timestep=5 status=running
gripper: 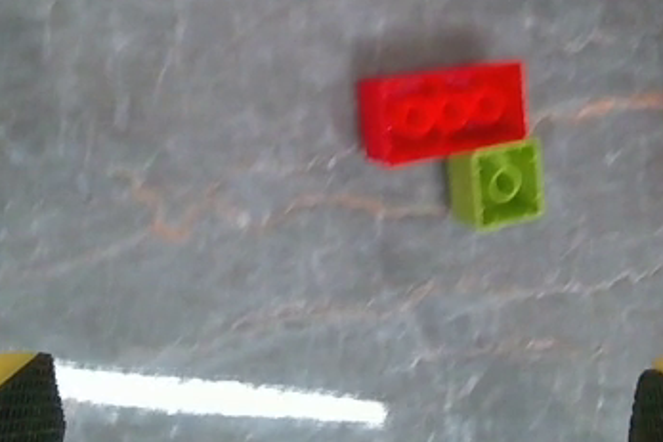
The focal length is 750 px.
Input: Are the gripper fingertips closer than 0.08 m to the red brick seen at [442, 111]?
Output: No
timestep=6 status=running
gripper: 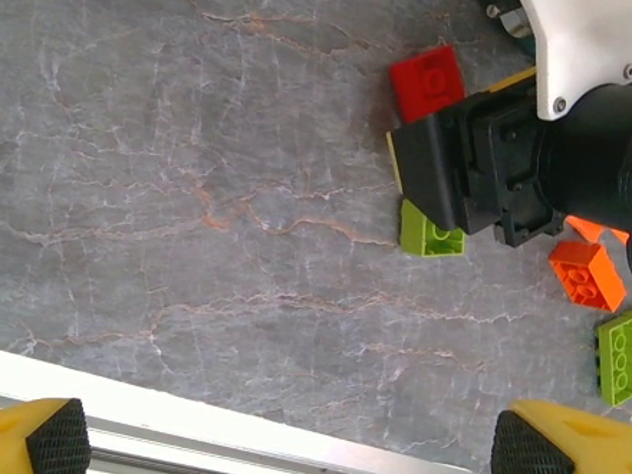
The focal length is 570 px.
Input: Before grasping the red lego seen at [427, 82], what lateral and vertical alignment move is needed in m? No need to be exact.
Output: 0.07 right, then 0.00 up
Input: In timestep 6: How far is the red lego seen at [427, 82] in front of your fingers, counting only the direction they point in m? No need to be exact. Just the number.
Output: 0.24
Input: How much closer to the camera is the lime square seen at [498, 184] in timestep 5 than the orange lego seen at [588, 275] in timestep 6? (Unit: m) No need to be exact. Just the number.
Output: 0.08
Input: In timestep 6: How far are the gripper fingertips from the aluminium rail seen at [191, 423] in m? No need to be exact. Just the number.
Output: 0.21
